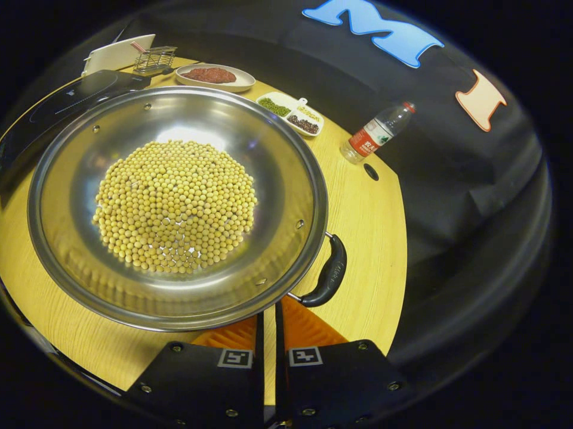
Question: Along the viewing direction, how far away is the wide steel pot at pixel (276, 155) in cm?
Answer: 20.7

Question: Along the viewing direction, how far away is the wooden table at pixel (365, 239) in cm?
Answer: 29.8

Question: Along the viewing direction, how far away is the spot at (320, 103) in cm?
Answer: 46.2

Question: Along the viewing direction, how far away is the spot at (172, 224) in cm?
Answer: 15.5

